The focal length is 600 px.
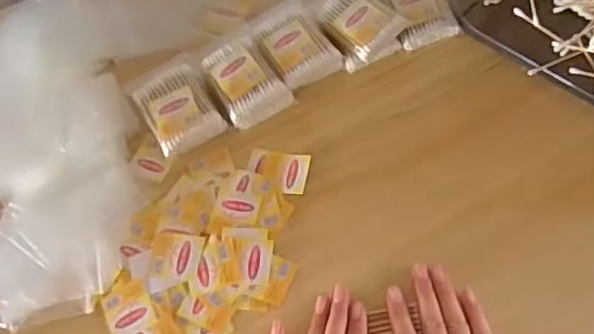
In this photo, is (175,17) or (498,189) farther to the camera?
(175,17)

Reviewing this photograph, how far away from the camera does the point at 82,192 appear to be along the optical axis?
1.840ft

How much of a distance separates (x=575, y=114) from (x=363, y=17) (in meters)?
0.218

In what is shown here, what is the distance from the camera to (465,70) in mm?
557

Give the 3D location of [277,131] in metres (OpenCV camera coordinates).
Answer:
(-0.015, -0.033, 0.571)

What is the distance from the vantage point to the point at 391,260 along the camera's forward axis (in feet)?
1.637

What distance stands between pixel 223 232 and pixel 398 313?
6.68 inches

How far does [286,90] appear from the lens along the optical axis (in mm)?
564

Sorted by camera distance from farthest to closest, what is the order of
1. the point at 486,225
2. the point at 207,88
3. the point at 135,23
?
the point at 135,23
the point at 207,88
the point at 486,225

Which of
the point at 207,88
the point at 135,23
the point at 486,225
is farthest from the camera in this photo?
the point at 135,23

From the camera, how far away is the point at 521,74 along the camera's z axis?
54.1 centimetres

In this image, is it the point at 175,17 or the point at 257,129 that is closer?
the point at 257,129

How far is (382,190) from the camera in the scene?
0.526 m

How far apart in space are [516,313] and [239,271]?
0.233m

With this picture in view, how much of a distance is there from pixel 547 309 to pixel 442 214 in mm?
118

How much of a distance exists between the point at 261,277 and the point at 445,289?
155 millimetres

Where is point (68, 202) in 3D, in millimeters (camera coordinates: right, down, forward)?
(-195, 31, 559)

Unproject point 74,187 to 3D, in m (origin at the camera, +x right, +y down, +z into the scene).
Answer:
(-0.190, 0.018, 0.562)

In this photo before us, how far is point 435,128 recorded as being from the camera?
0.543 m

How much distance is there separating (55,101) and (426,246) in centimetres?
36.5

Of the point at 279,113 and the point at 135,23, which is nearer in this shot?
the point at 279,113

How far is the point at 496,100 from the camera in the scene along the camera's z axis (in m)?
0.538

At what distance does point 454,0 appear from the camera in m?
0.558
